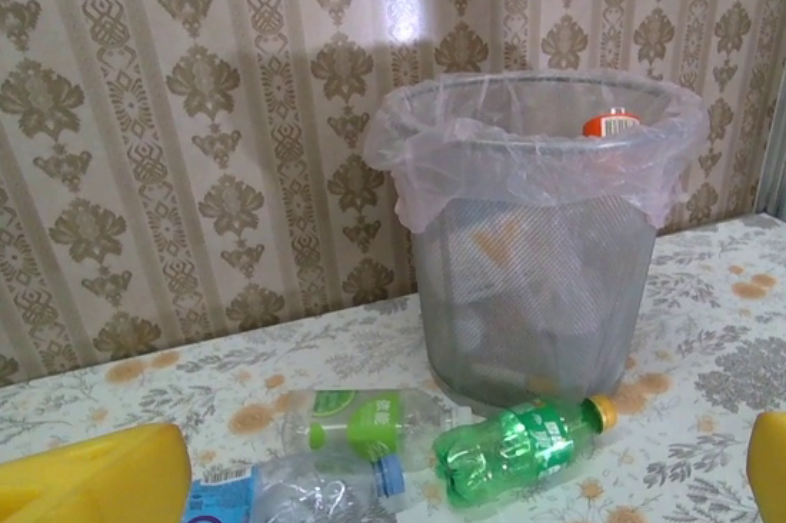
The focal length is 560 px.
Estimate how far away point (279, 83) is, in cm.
58.5
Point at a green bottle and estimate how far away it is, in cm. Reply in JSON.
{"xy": [513, 449], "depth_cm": 43.7}
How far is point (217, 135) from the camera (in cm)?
58.1
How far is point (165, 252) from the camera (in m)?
0.608
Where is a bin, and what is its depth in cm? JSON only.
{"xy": [532, 216], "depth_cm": 41.0}
